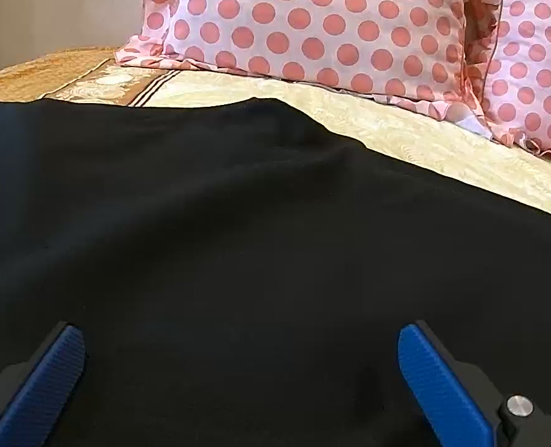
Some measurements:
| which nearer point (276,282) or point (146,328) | Point (146,328) |
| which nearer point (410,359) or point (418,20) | Point (410,359) |
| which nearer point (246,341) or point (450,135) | Point (246,341) |
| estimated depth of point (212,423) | 0.097 m |
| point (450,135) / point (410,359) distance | 0.384 m |
